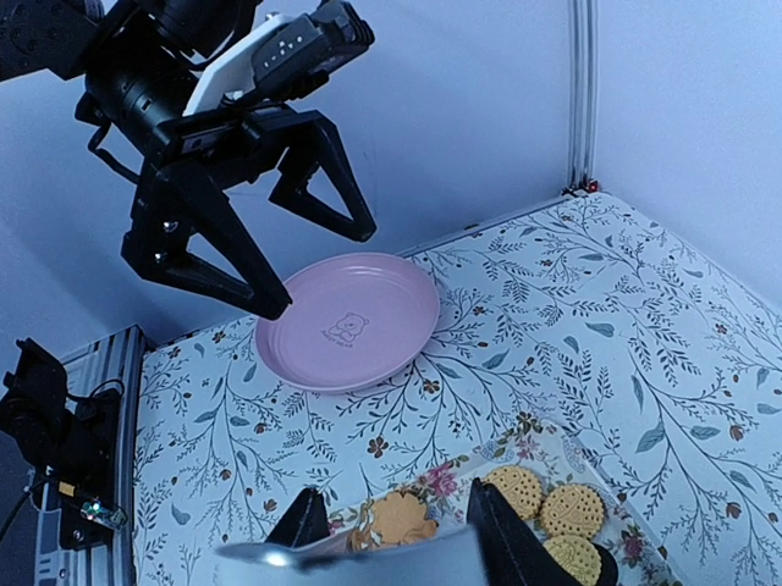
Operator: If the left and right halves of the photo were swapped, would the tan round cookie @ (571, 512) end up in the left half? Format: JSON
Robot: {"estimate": "yes"}
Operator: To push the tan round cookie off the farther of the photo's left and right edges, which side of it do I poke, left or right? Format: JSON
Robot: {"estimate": "right"}
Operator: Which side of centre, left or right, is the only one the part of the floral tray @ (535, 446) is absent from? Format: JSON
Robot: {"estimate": "left"}
